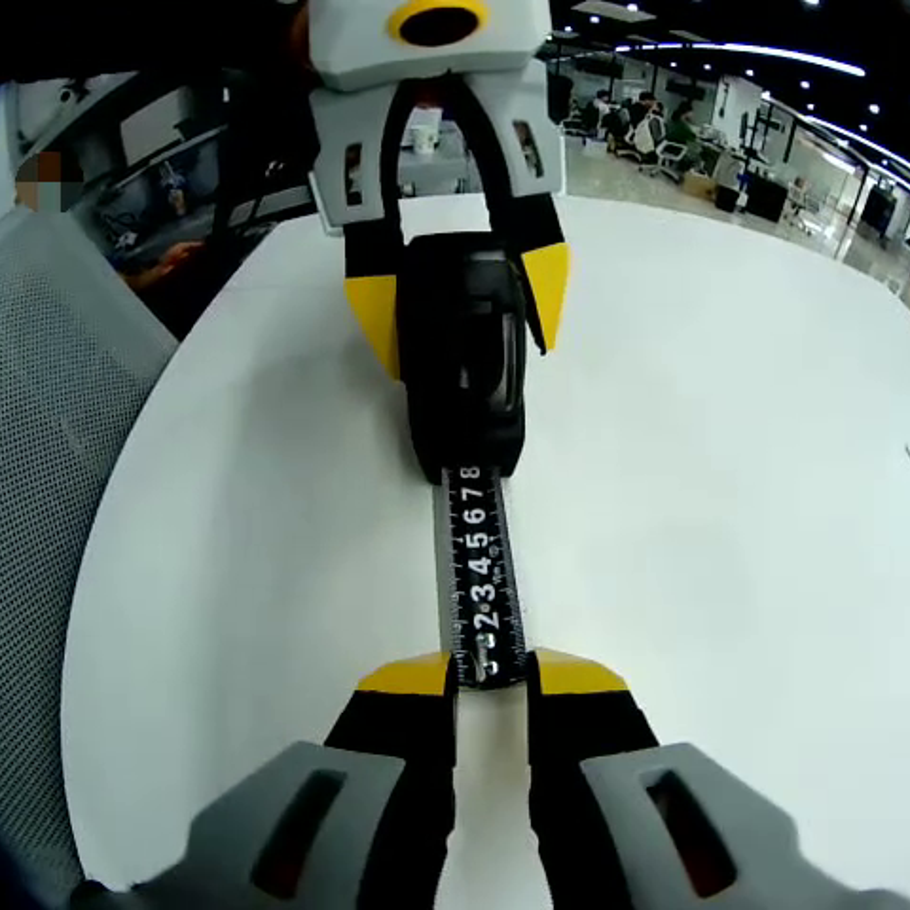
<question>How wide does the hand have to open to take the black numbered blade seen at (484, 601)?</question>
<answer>About 2.1 cm</answer>
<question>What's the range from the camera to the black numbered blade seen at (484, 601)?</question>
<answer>About 12.5 cm</answer>
